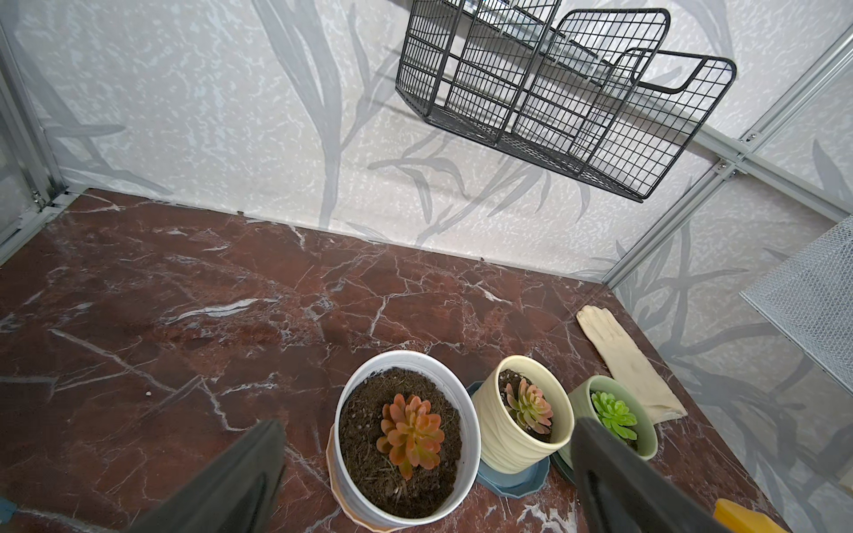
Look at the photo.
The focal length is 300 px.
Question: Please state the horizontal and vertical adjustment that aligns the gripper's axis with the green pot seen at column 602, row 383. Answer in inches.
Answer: In the tool frame, pointing the fingers straight at the green pot seen at column 602, row 383 calls for a shift of 10.0 inches right and 9.7 inches down.

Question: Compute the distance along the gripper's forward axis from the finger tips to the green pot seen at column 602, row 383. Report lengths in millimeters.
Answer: 247 millimeters along the approach axis.

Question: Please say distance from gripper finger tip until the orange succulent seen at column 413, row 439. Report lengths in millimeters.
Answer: About 185 millimeters from the orange succulent seen at column 413, row 439.

